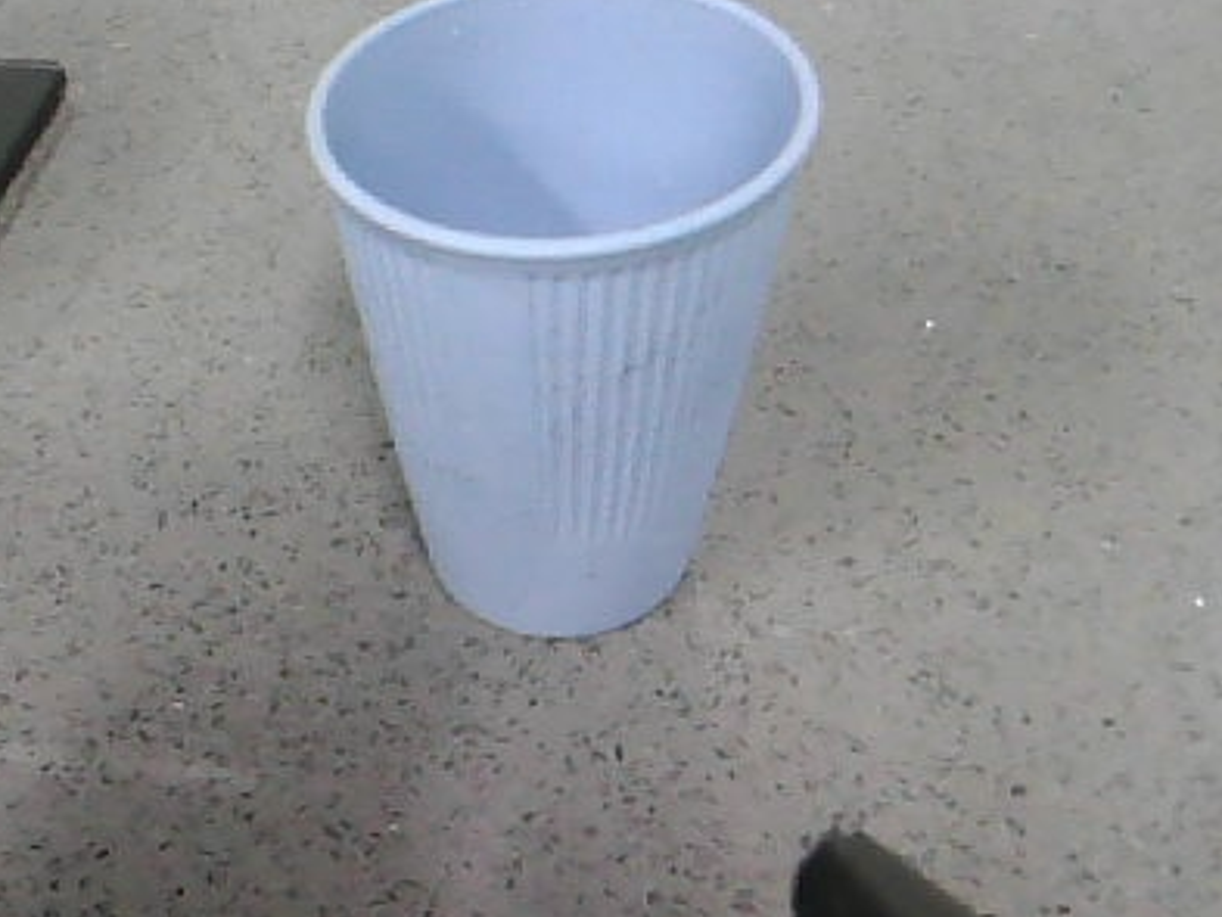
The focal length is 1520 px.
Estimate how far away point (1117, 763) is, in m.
0.28
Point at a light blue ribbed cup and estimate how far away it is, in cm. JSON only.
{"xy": [570, 303], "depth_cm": 22.9}
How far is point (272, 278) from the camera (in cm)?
40.2
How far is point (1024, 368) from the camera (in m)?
0.35
